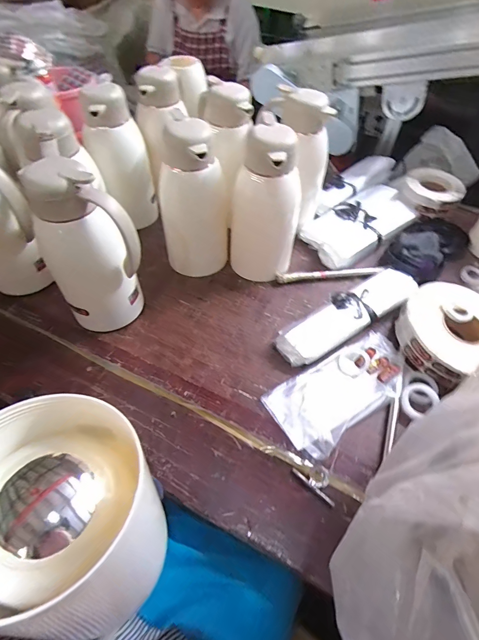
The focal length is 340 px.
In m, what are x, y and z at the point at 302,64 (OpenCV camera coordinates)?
(0.178, -0.720, 0.962)

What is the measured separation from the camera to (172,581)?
45.2 cm

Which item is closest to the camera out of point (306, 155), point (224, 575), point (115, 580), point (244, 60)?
point (115, 580)

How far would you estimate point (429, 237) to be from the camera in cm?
76.1

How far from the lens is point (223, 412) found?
0.565 m

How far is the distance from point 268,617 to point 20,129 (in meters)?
0.796

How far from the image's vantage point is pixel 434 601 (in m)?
0.299

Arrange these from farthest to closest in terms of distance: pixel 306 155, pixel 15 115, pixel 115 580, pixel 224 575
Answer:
pixel 306 155
pixel 15 115
pixel 224 575
pixel 115 580

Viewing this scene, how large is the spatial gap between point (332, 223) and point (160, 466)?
64.8cm

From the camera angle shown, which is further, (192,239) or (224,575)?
(192,239)

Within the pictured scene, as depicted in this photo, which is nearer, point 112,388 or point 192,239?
point 112,388

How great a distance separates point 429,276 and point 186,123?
0.578 m

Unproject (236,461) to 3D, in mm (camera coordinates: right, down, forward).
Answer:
(-5, 214, 519)

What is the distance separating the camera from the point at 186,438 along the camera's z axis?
53.7 centimetres

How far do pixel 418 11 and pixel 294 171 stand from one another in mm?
1350

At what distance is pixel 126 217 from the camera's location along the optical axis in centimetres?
48.5

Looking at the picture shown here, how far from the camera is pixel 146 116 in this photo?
2.431 feet

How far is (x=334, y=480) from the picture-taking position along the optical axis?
0.503 metres

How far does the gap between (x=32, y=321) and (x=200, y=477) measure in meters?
0.478

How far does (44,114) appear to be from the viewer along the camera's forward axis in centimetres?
52.2

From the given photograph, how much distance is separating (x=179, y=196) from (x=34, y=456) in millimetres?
487

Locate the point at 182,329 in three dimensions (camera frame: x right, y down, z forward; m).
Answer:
(-0.109, 0.018, 0.646)

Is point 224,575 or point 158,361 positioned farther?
point 158,361
